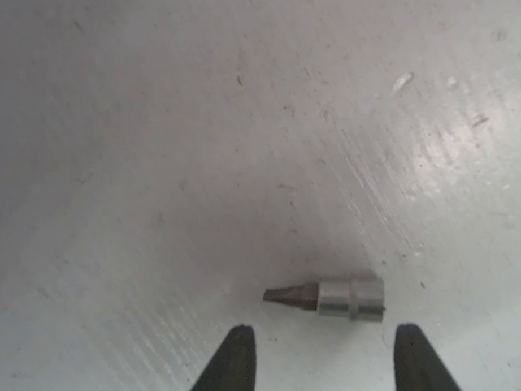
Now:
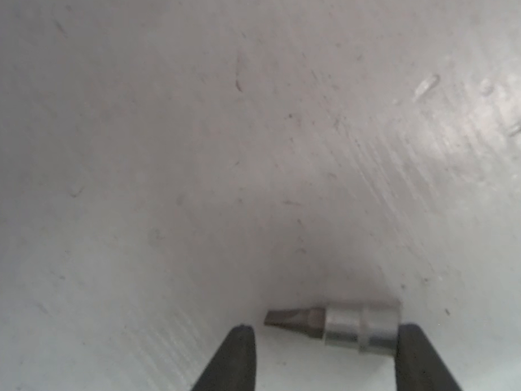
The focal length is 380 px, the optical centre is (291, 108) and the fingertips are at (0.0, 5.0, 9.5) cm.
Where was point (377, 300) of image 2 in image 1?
[362, 274]
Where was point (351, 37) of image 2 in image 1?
[339, 39]
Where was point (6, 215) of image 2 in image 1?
[15, 201]
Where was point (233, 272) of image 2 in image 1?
[231, 253]
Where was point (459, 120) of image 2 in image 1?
[431, 112]
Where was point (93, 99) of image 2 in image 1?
[105, 92]
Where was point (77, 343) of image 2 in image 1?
[77, 326]
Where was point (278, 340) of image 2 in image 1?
[271, 316]
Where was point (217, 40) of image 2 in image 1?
[222, 40]
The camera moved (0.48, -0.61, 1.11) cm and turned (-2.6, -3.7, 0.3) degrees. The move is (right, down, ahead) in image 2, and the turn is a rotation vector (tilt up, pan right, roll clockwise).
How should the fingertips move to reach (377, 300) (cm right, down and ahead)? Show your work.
Same point in image 1: (362, 274)
Lens distortion: small
Corrected for the turn = (362, 274) rotated by (2.6, 3.7, -0.3) degrees = (387, 256)
Disparity in y = 256 − 300 = -44 px
Pixels from centre = 256 − 108 = 148 px
Depth = (focal length × move down − pixels from centre × move ahead) / disparity = (380 × (-0.61) − 148 × 1.11) / (-44) = (-231.8 − 164.28) / (-44) = -396.08 / (-44) = 9.0 cm
Right of the camera ≈ 2.0 cm
Down from the camera ≈ 4.2 cm
Offset = (right, down, depth) − fingertips = (2.0, 4.2, 9.0) − (0.0, 5.0, 9.5) = (2.0, -0.8, -0.5) cm
If I closed now, would that point be between the fingertips? maybe
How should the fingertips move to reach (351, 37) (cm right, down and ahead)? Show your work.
Same point in image 1: (339, 39)
Lens distortion: small
Corrected for the turn = (339, 39) rotated by (2.6, 3.7, -0.3) degrees = (364, 20)
Disparity in y = 20 − 37 = -17 px
Pixels from centre = 20 − 108 = -88 px
Depth = (focal length × move down − pixels from centre × move ahead) / disparity = (380 × (-0.61) − (-88) × 1.11) / (-17) = (-231.8 − (-97.68)) / (-17) = -134.12 / (-17) = 7.9 cm
Right of the camera = (x − centre x) × depth / focal length = (351 − 291) × 7.9 / 380 = 1.2 cm
Down from the camera = (y − centre y) × depth / focal length = (37 − 108) × 7.9 / 380 = -1.5 cm
Offset = (right, down, depth) − fingertips = (1.2, -1.5, 7.9) − (0.0, 5.0, 9.5) = (1.2, -6.5, -1.6) cm
If I closed now, would that point be between the fingertips? no
